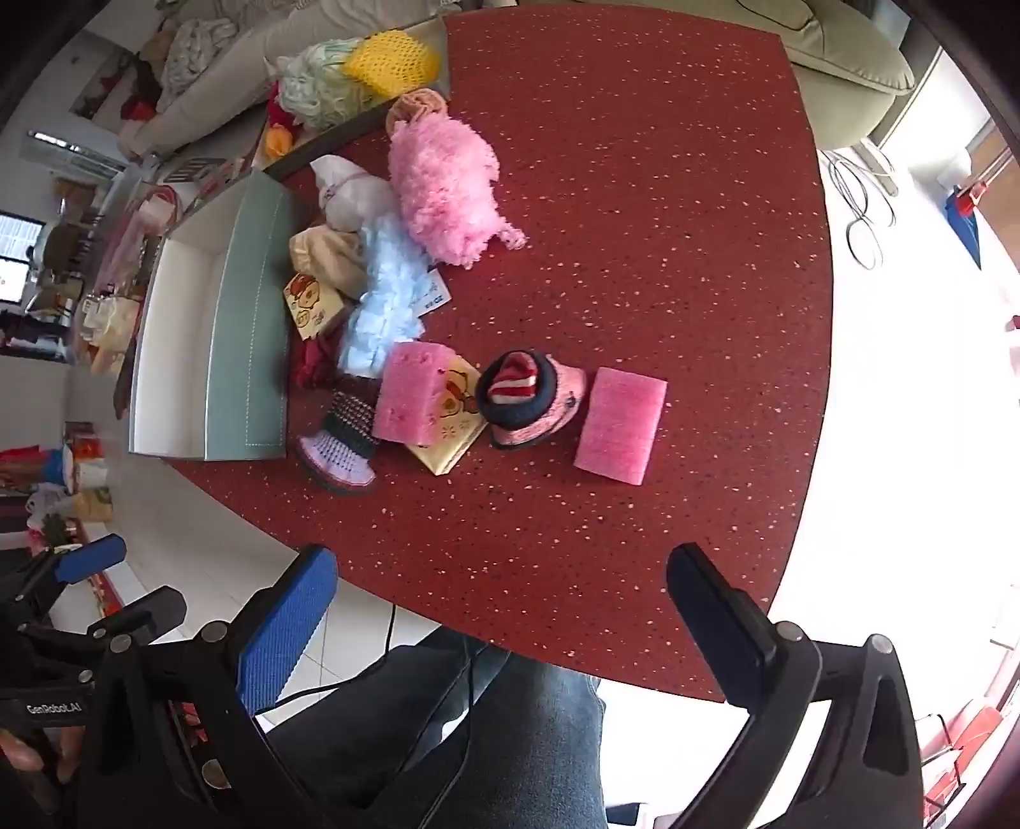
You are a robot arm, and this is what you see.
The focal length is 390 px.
Can you estimate how wide the pink foam block located at <625, 407> actually is? Answer in cm.
Answer:
4.6 cm
The pink foam block located at <625, 407>: how long? Answer in cm.
Answer:
6.9 cm
